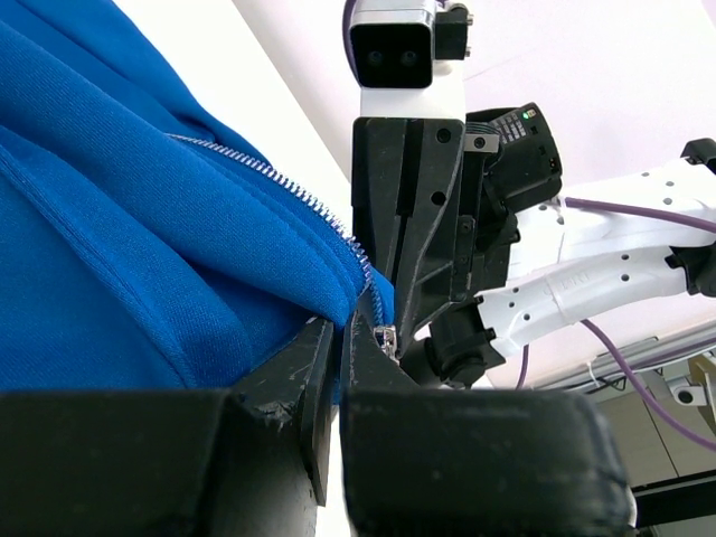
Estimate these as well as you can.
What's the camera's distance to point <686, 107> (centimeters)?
61.9 cm
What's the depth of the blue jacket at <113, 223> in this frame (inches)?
5.4 in
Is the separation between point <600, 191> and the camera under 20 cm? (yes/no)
No
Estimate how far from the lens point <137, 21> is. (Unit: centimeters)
48.5 cm
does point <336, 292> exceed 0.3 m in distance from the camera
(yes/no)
No
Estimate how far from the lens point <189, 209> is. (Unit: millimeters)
137 mm
